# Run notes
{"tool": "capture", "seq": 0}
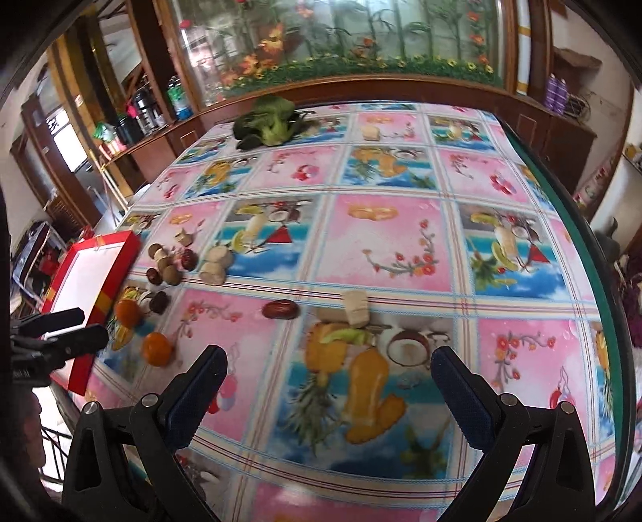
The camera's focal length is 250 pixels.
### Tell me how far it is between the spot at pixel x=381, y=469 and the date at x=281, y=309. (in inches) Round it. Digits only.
6

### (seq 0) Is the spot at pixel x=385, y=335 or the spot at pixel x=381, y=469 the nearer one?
spot at pixel x=381, y=469

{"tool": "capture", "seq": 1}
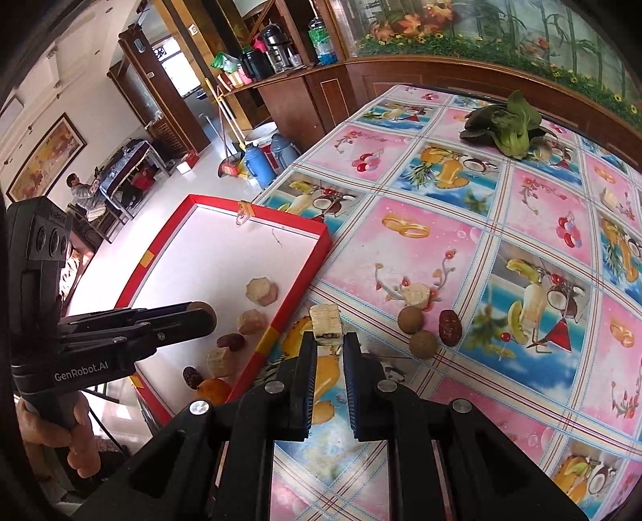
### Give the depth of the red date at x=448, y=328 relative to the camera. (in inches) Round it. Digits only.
7

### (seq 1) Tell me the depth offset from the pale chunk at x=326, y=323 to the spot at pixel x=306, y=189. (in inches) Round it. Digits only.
8

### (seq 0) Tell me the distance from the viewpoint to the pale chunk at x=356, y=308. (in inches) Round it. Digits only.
7

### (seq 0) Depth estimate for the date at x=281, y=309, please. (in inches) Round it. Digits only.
8

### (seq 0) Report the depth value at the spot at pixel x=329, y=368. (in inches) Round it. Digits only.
7

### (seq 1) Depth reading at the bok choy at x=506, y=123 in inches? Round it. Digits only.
8

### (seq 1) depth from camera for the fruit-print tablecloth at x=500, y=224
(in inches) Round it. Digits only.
8

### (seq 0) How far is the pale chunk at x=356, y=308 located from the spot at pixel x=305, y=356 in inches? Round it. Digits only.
2

